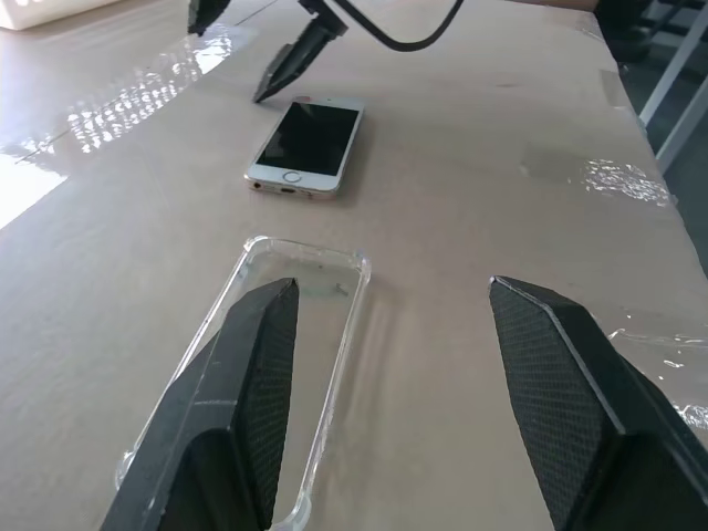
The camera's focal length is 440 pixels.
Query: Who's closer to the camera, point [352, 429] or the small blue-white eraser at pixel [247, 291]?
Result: The camera can't see the small blue-white eraser from here.
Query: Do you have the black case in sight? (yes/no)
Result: No
